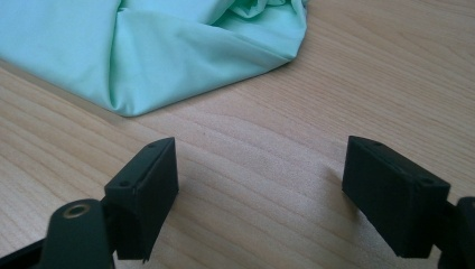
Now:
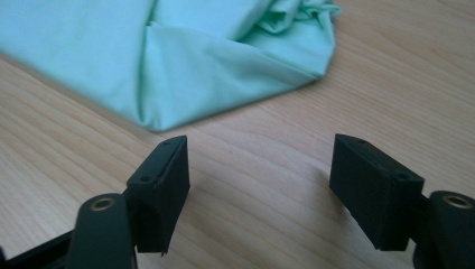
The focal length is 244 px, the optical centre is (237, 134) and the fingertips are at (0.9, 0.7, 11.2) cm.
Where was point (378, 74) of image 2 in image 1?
[348, 56]
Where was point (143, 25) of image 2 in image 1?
[114, 10]
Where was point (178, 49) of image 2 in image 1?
[151, 35]
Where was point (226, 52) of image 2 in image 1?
[199, 35]
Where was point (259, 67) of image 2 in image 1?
[232, 50]
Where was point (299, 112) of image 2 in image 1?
[272, 94]
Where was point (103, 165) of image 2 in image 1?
[74, 151]
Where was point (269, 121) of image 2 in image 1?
[242, 103]
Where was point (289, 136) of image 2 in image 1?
[262, 117]
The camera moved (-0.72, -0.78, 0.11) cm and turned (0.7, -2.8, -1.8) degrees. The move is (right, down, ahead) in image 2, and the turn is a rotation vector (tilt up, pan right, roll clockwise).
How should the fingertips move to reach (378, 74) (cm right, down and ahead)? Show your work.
Match in image 1: (348, 56)
Lens distortion: small
Corrected for the turn = (348, 56) rotated by (-0.7, 2.8, 1.8) degrees = (365, 61)
Disparity in x = 365 - 378 = -13 px
Pixels from centre = 365 - 237 = 128 px
Depth = (focal length × move right - pixels from centre × move ahead) / disparity = (244 × (-0.72) - 128 × 0.11) / (-13) = (-175.68 - 14.08) / (-13) = -189.76 / (-13) = 14.6 cm
Right of the camera = (x - centre x) × depth / focal length = (378 - 237) × 14.6 / 244 = 8.4 cm
Down from the camera = (y - centre y) × depth / focal length = (74 - 134) × 14.6 / 244 = -3.6 cm
Offset = (right, down, depth) - fingertips = (8.4, -3.6, 14.6) - (0.9, 0.7, 11.2) = (7.5, -4.3, 3.4) cm
Would the fingertips close on that exact spot? no
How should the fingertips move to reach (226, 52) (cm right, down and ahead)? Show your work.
Match in image 1: (199, 35)
Lens distortion: small
Corrected for the turn = (199, 35) rotated by (-0.7, 2.8, 1.8) degrees = (214, 38)
Disparity in y = 38 - 52 = -14 px
Pixels from centre = 38 - 134 = -96 px
Depth = (focal length × move down - pixels from centre × move ahead) / disparity = (244 × (-0.78) - (-96) × 0.11) / (-14) = (-190.32 - (-10.56)) / (-14) = -179.76 / (-14) = 12.8 cm
Right of the camera = (x - centre x) × depth / focal length = (226 - 237) × 12.8 / 244 = -0.6 cm
Down from the camera = (y - centre y) × depth / focal length = (52 - 134) × 12.8 / 244 = -4.3 cm
Offset = (right, down, depth) - fingertips = (-0.6, -4.3, 12.8) - (0.9, 0.7, 11.2) = (-1.5, -5.0, 1.6) cm
Would the fingertips close on that exact spot? no
